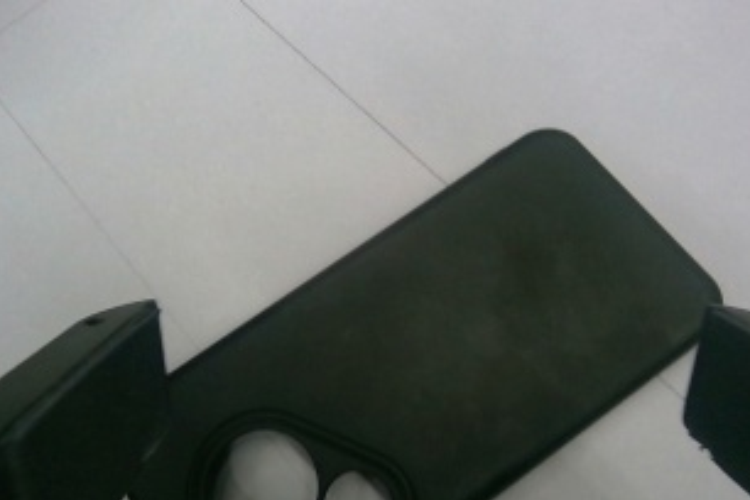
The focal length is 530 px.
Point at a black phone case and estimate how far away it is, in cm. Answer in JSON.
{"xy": [442, 359], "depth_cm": 14.5}
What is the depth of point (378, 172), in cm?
17.4
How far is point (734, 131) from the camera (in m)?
0.168
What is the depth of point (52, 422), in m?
0.062
